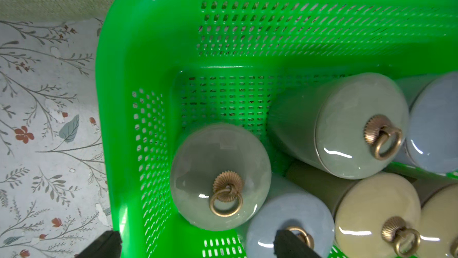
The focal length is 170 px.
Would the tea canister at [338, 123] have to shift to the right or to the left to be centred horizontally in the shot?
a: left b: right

a

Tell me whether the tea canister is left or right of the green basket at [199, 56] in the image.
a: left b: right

b

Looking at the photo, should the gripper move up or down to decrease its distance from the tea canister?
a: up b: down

a

